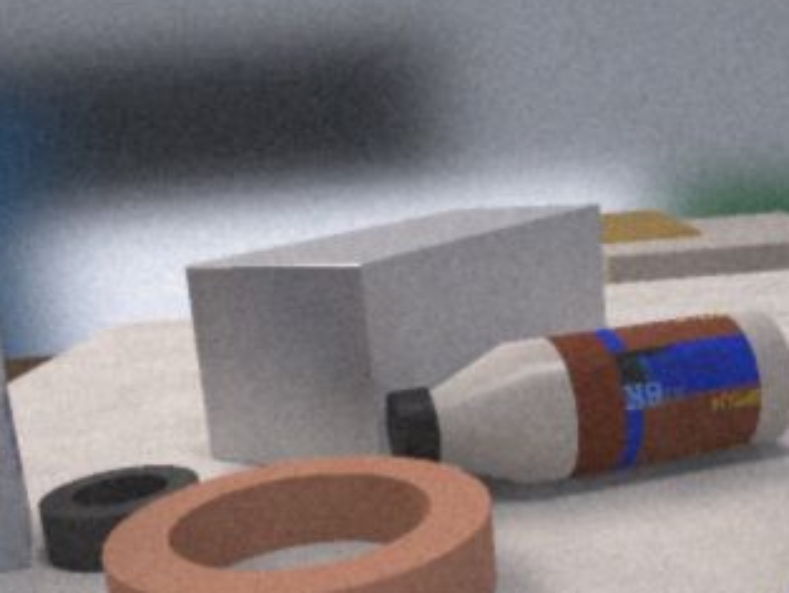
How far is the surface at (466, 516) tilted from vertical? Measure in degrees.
89

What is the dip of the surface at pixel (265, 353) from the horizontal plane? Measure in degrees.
90

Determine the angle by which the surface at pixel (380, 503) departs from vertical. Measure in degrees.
0

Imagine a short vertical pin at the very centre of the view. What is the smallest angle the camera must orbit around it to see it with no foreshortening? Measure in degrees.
9

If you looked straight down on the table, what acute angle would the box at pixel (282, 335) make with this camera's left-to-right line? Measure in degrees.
55

